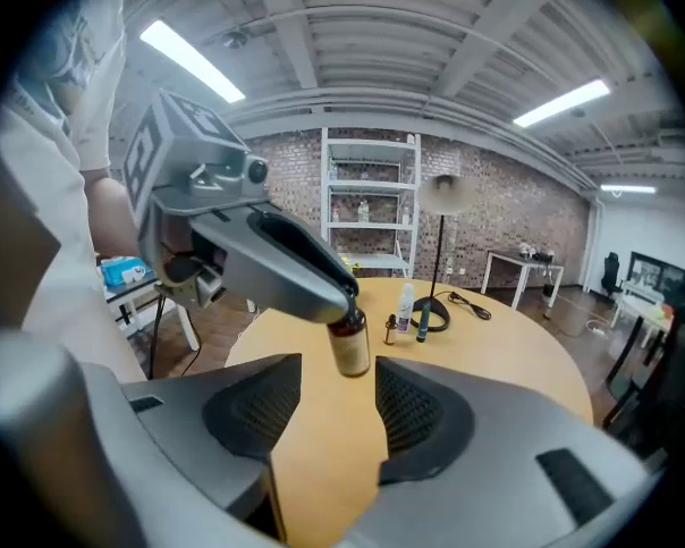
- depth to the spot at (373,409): 0.253 m.
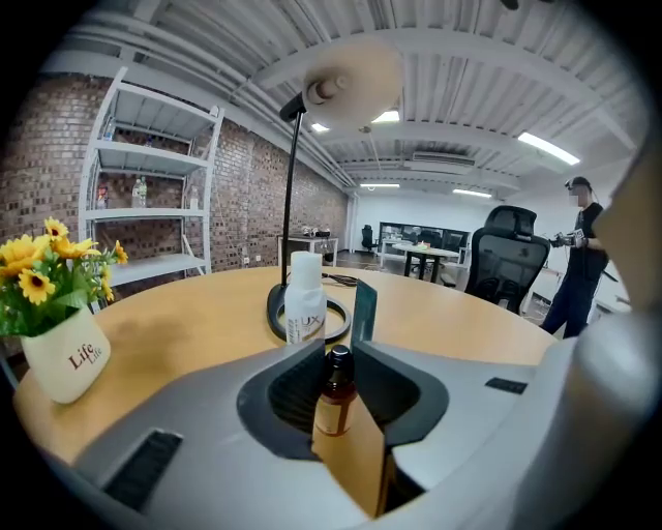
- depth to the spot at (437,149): 2.697 m.
